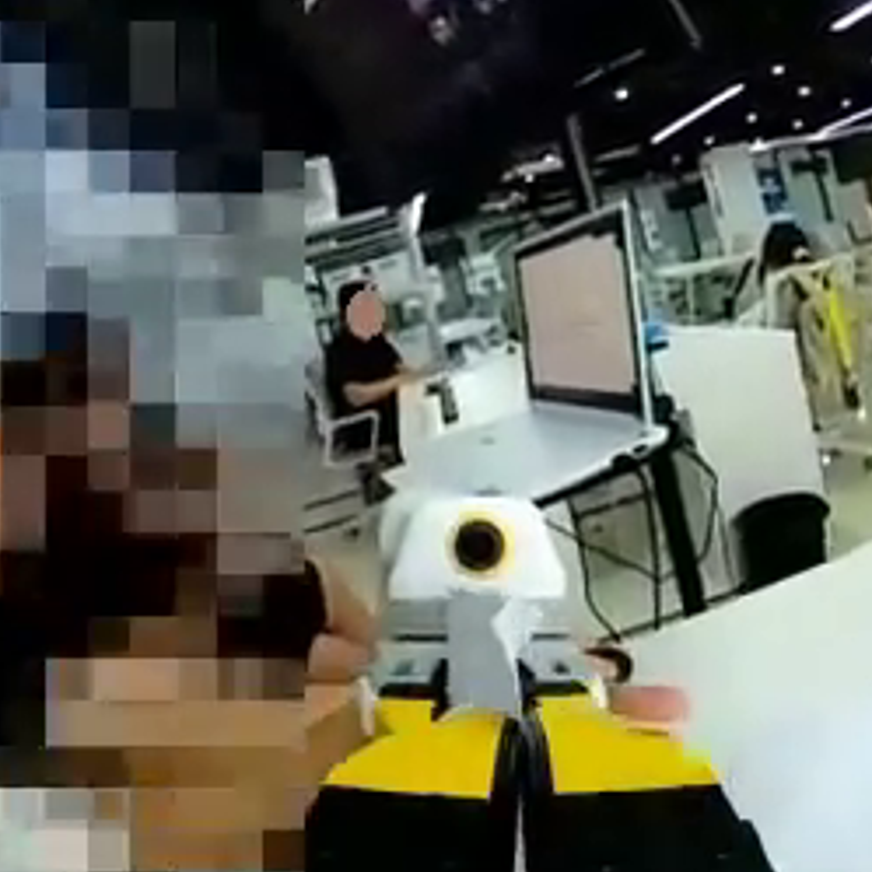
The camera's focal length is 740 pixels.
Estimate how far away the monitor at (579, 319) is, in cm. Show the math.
True span ~ 22.4 cm
Opposite edges: (570, 223), (589, 408)
Span in the image = sqrt((589 - 570)**2 + (408 - 223)**2) = 186 px
Distance = focal length * true span / span in the image = 740 * 22.4 / 186 = 89.1 cm
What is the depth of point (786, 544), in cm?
195.6
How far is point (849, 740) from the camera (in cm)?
40.8
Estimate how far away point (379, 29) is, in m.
0.88
